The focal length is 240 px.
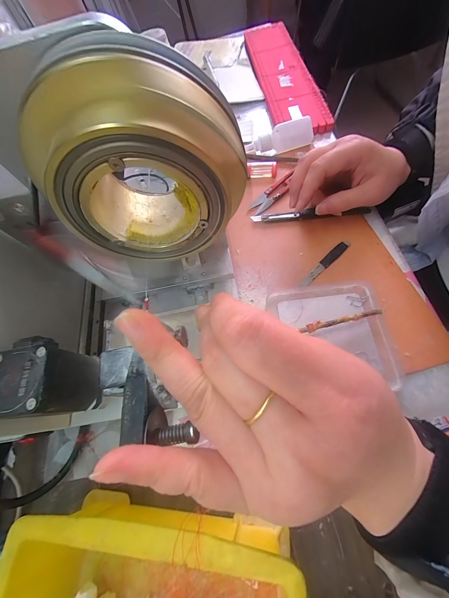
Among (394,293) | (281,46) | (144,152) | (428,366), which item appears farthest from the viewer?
(281,46)

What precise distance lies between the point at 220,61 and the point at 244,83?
0.329 ft

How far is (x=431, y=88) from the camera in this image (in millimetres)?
260

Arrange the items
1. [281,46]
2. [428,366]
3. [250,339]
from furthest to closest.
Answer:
[281,46] > [428,366] > [250,339]

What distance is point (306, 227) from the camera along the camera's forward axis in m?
0.29

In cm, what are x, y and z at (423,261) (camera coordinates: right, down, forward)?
(27.0, -5.2, 31.6)

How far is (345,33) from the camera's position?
81.0 centimetres

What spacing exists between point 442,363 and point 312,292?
0.13m

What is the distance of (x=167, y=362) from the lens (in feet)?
0.31

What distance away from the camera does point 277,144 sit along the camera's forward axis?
33.9 centimetres

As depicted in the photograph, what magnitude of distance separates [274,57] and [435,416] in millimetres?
589

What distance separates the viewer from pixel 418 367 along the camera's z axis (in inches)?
8.37

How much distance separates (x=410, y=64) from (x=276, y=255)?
1.74 m

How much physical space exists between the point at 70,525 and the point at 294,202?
31.6cm

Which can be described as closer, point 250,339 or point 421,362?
point 250,339

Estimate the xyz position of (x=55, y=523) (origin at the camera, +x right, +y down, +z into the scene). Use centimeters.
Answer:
(-10.4, 13.8, 14.9)

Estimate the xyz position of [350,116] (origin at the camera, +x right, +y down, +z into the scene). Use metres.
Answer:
(0.759, -1.102, 1.390)

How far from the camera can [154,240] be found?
0.536ft

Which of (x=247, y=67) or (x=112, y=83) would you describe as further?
(x=247, y=67)

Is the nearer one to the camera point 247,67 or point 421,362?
point 421,362

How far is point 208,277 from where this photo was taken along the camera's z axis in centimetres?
24.0

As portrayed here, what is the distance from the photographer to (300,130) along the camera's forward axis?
329 mm

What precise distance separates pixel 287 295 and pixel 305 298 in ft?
0.06
